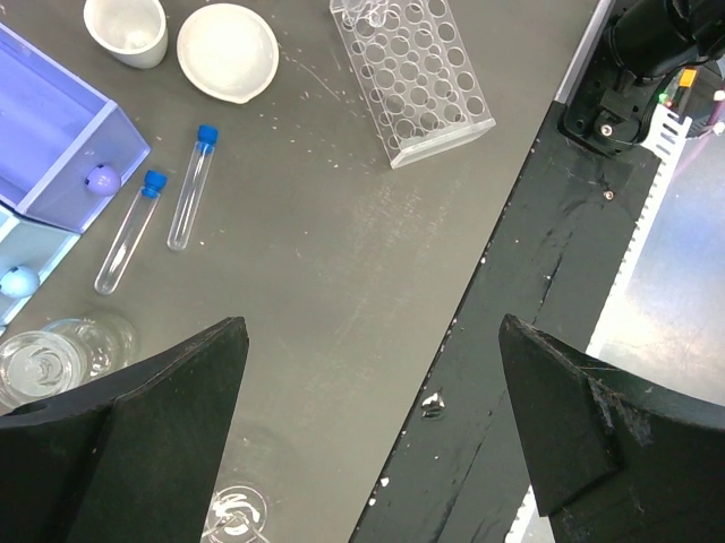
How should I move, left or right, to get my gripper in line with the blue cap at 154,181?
left
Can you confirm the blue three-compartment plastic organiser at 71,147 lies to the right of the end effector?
no
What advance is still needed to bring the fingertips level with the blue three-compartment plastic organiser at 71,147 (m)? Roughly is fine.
0.11 meters
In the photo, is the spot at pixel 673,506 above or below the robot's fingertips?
below
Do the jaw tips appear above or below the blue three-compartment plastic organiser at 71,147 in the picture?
below
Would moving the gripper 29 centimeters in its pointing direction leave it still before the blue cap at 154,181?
no
